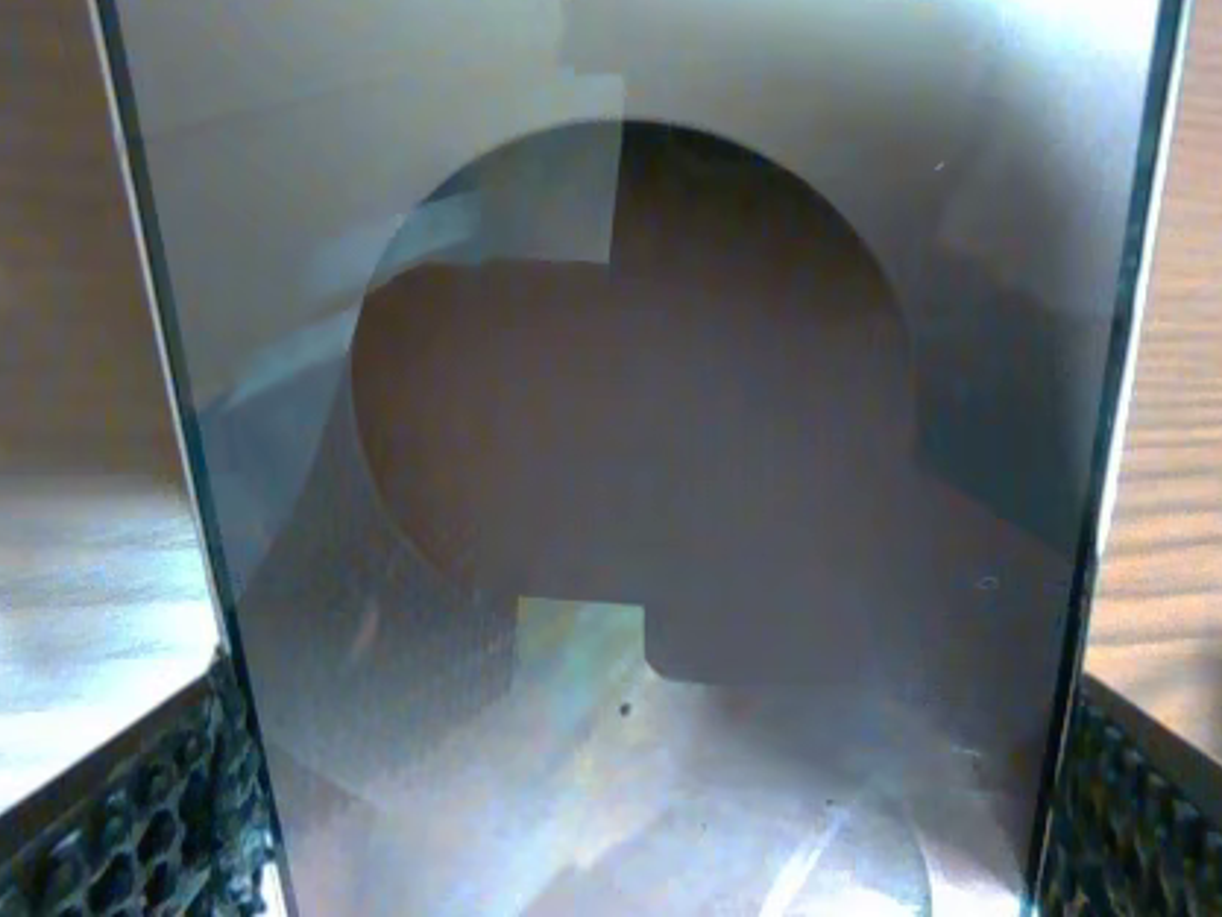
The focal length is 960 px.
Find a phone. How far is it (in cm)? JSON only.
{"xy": [646, 153], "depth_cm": 7.2}
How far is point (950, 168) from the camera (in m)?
0.071
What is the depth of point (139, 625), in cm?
12.1
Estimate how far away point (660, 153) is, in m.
0.072
